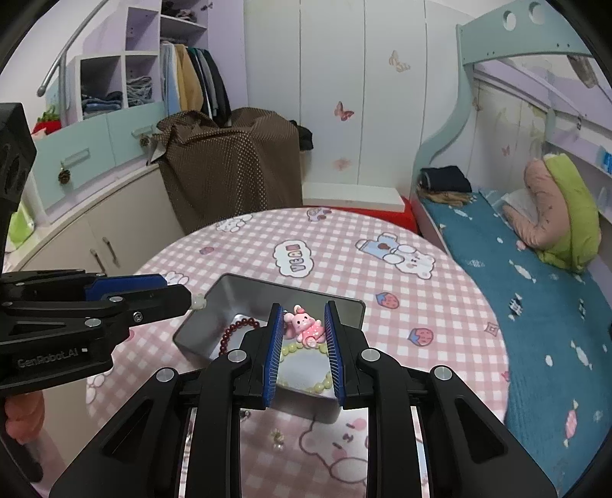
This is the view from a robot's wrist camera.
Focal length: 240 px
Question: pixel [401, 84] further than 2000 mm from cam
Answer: no

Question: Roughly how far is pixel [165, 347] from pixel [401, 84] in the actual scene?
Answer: 1648 mm

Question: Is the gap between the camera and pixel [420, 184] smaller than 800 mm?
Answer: no

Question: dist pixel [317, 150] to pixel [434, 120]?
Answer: 829 mm

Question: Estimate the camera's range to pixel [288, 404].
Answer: 161 mm

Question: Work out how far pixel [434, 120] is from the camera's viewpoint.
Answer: 1169 mm

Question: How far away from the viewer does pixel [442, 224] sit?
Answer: 1031 mm

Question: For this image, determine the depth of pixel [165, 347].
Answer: 233 mm

